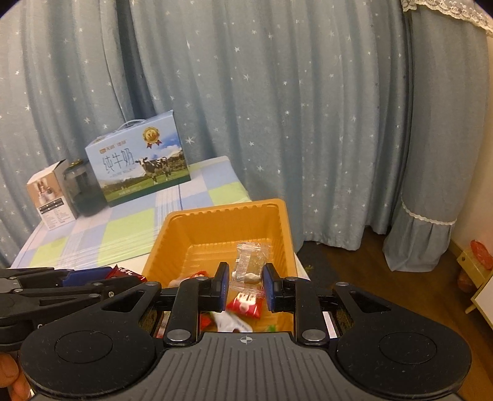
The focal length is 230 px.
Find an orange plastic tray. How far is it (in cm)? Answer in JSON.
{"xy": [194, 240], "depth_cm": 42.4}
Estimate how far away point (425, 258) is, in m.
0.986
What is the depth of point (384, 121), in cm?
94.3
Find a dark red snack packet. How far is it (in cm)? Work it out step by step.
Pixel: (249, 305)
Endpoints: (231, 300), (261, 308)
Apparent size = sqrt((261 - 231)^2 + (308 - 300)^2) = 31 px
Actual size: about 3.9 cm
Distance = focal length * actual size / apparent size = 230 * 3.9 / 31 = 28.9 cm
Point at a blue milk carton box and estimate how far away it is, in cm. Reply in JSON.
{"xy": [137, 160], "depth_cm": 58.3}
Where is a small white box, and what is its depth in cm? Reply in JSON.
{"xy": [52, 176], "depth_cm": 50.7}
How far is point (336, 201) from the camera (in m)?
1.141
